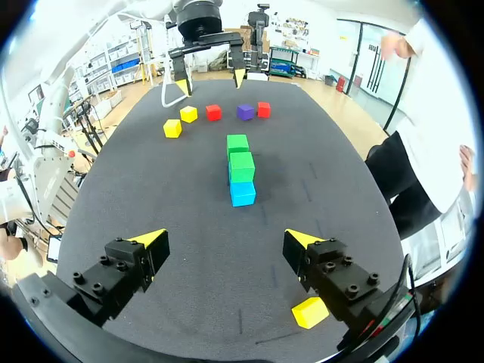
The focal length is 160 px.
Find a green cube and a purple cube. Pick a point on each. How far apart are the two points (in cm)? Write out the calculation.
Green cube: at (243, 166), depth ≈ 20.2 cm
Purple cube: at (246, 113), depth ≈ 36.4 cm
Difference across the image ≈ 14.2 cm
Depth difference = 36.4 − 20.2 = 16.2 cm
Total distance = √(difference across the image² + depth difference²) = √(14.2² + 16.2²) = 21.5 cm
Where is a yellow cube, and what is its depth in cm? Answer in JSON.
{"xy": [172, 128], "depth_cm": 31.7}
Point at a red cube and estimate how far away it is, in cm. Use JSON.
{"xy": [214, 111], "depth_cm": 36.1}
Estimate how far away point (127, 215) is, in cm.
21.2
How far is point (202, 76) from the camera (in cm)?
300.5
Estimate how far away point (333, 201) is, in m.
0.23
